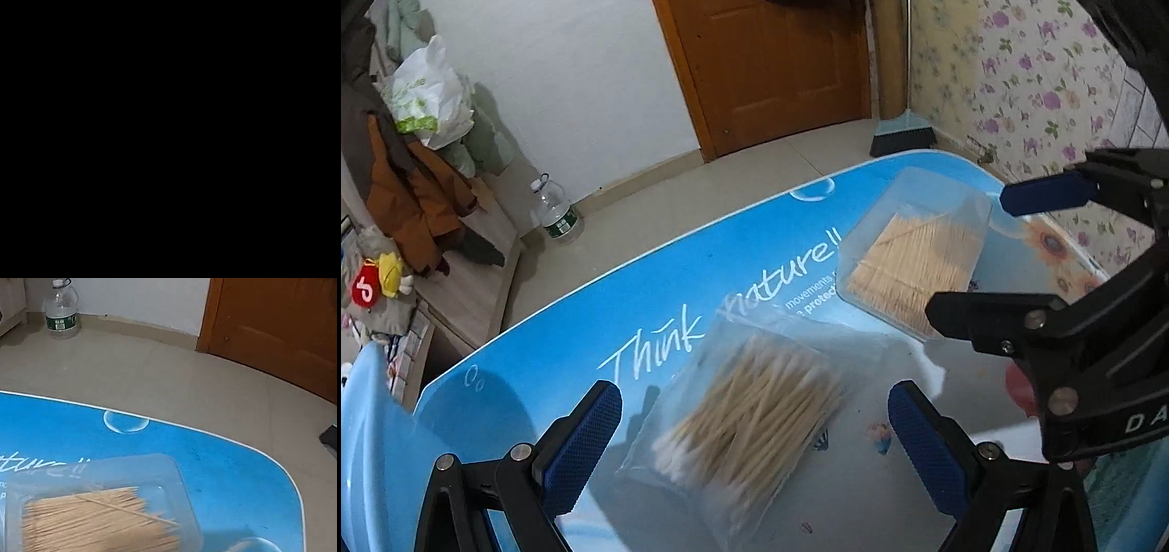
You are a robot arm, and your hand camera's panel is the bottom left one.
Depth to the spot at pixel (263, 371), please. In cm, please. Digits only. 142.9
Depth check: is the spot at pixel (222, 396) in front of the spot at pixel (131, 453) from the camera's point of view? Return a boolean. False
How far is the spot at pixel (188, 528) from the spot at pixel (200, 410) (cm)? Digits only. 99.1
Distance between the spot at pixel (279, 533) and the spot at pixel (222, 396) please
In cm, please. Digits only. 108.1
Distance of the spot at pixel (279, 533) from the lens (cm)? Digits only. 16.4
